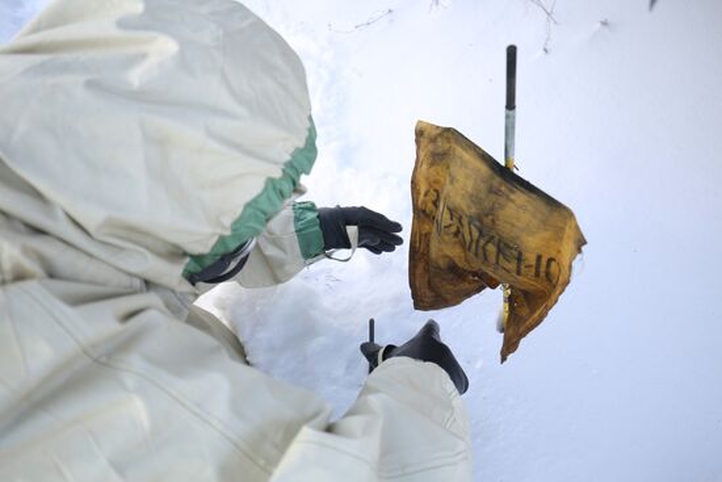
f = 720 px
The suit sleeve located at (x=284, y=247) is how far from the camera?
That's 1395mm.
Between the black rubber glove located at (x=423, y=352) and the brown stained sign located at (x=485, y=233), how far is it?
238mm
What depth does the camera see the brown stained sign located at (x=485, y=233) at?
1152mm, roughly.
